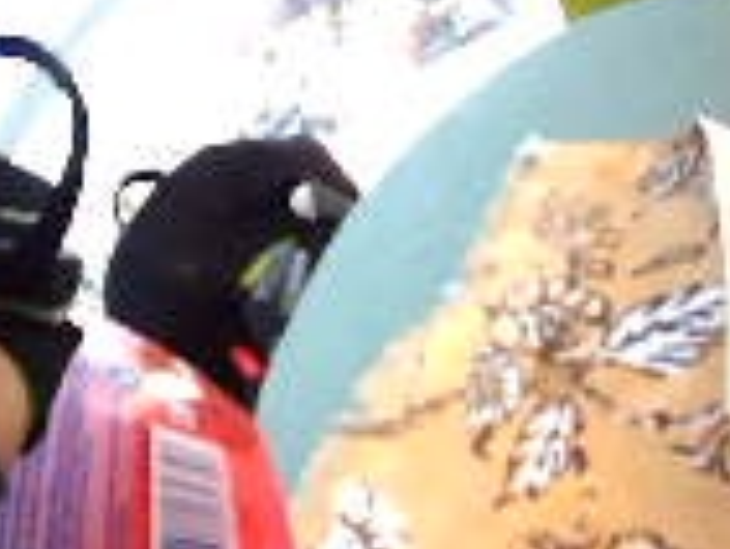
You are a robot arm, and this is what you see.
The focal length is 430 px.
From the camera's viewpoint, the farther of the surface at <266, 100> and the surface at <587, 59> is the surface at <266, 100>.
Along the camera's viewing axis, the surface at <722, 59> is 19.4 cm out.
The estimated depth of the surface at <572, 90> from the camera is 28.1 cm.
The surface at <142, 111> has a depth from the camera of 246.6 cm.
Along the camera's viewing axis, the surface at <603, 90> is 25.8 cm out.
